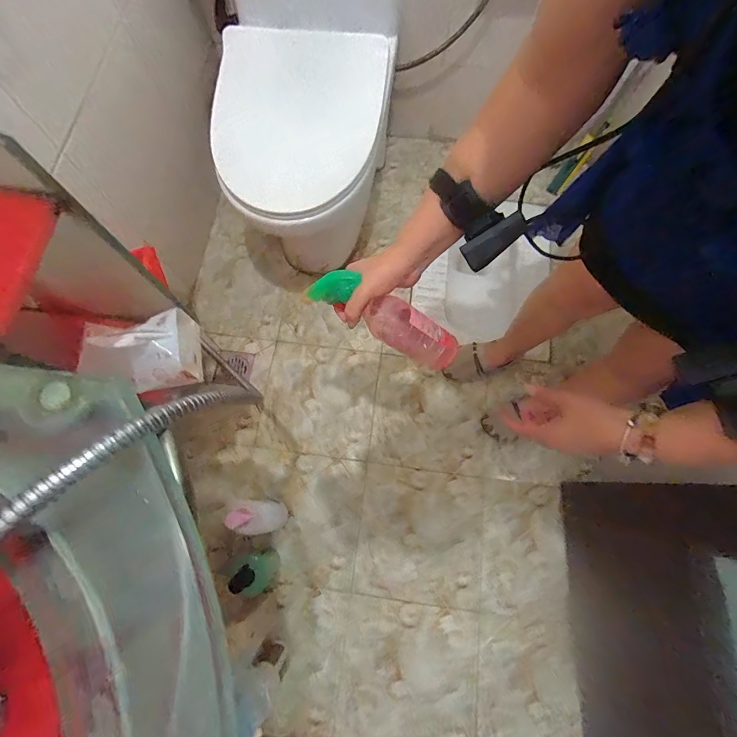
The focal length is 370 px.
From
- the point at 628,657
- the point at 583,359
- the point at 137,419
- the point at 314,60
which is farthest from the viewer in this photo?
the point at 583,359

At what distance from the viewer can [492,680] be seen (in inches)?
32.64

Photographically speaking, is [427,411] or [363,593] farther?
[427,411]

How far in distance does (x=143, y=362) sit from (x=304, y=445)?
22.00 inches

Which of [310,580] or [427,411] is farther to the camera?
[427,411]

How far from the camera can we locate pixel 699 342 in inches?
18.00

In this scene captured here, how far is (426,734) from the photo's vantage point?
802mm

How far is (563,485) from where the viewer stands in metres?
0.924

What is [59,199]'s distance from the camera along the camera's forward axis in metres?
0.301

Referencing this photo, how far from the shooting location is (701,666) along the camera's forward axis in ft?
1.929

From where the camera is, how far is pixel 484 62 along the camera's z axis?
1.030 metres

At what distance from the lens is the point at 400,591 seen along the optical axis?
33.99 inches

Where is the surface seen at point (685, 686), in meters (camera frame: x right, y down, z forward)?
(0.502, 0.504, 0.587)

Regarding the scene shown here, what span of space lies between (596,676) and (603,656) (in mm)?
34

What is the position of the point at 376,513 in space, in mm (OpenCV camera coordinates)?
(21, 362, 925)

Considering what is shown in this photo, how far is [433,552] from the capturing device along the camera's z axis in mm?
887

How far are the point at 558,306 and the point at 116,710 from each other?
30.16 inches

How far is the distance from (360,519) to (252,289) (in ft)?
2.403

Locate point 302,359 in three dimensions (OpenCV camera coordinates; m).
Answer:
(-0.188, -0.025, 1.048)

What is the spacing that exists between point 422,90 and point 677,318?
3.235 feet

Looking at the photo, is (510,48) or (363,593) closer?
(363,593)

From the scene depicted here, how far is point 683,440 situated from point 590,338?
0.785 meters

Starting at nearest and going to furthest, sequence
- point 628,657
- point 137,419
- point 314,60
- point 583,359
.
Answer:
point 137,419, point 628,657, point 314,60, point 583,359
